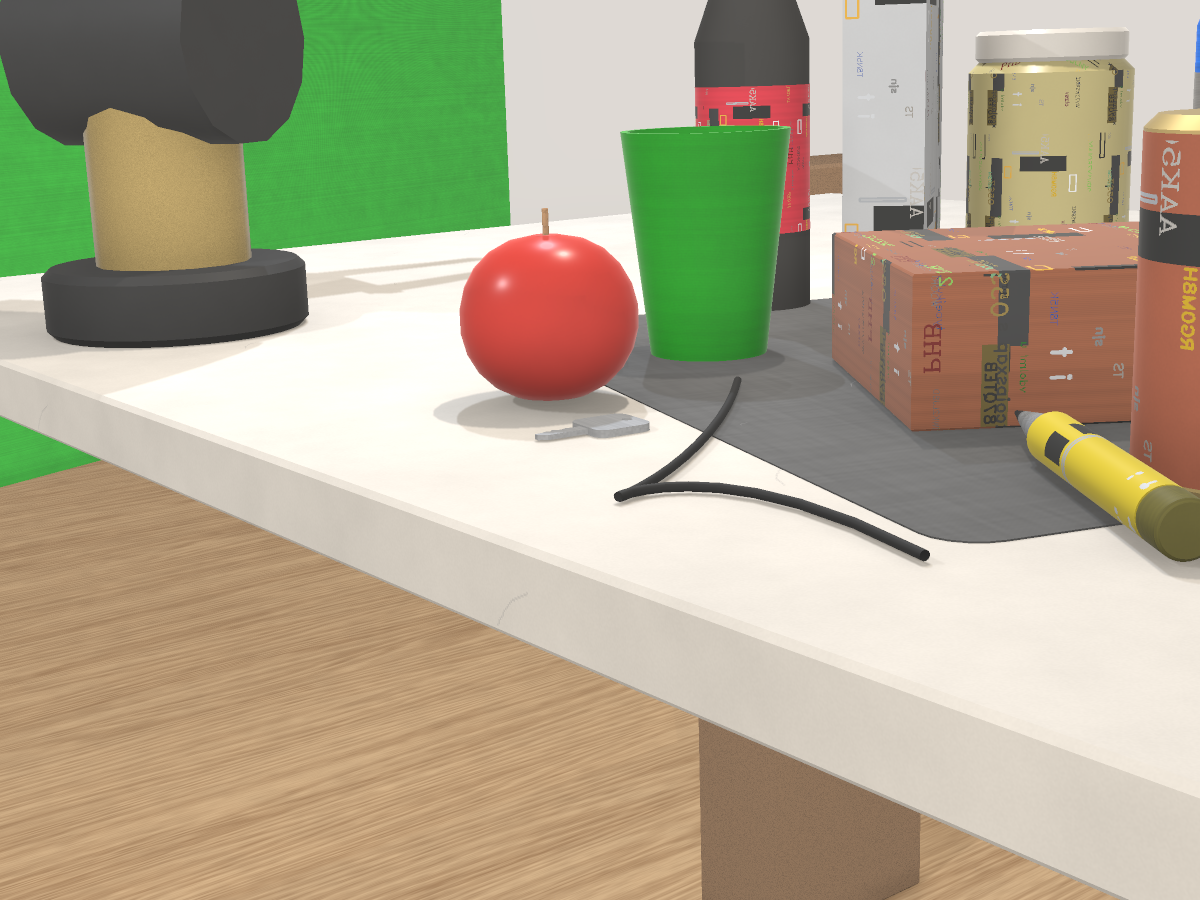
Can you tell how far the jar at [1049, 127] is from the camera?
Roughly 79.9 centimeters.
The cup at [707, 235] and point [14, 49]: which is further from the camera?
Point [14, 49] is further.
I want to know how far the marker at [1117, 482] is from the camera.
The camera is 45.5 centimeters from the marker at [1117, 482].
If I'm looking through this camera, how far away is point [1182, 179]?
Its depth is about 46.6 centimeters.
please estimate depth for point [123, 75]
80.3 centimeters, roughly.
